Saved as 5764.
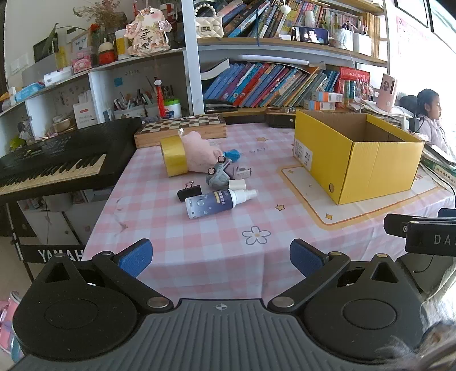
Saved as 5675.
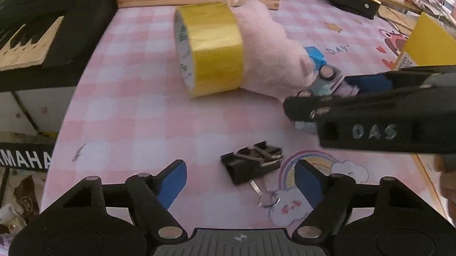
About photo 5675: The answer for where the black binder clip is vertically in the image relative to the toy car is down.
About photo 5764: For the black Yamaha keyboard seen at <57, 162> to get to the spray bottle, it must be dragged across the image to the right.
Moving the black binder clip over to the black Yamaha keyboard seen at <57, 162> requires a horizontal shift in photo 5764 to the left.
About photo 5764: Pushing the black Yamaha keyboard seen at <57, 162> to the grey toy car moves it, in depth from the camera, closer
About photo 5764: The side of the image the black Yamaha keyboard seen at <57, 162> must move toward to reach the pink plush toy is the right.
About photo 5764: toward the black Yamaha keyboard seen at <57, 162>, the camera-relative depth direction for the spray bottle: farther
